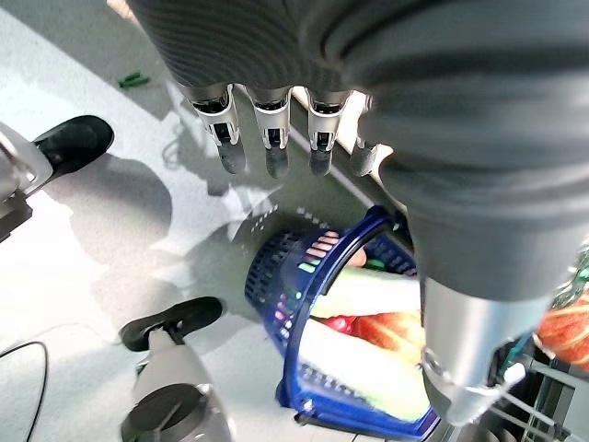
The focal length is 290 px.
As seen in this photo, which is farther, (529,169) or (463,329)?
(463,329)

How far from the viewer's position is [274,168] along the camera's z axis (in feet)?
0.60

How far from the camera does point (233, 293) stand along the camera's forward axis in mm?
724

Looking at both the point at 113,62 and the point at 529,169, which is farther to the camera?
the point at 113,62

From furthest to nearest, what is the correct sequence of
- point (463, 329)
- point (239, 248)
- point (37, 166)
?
point (239, 248), point (37, 166), point (463, 329)

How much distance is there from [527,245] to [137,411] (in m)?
0.38

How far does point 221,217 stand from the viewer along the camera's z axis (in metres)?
0.67

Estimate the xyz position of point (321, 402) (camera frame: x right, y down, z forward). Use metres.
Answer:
(0.034, 0.266, 0.468)

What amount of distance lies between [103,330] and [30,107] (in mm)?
430

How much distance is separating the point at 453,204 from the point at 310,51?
4.5 centimetres

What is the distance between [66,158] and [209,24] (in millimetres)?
566

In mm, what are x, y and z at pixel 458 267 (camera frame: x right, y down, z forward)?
(39, 7, 72)

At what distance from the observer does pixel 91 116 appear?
20.07 inches

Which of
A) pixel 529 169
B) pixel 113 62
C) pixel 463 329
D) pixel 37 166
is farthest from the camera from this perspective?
pixel 113 62

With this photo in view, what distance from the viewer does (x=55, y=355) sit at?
567 mm

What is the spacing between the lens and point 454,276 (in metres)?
0.07

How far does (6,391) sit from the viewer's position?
0.54m

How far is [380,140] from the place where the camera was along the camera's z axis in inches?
2.71

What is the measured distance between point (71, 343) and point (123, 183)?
0.34m

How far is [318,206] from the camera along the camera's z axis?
80.0cm

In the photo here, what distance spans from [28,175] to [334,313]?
46.6cm

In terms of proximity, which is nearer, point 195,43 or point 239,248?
point 195,43

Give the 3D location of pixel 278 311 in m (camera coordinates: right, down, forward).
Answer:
(-0.038, 0.126, 0.496)
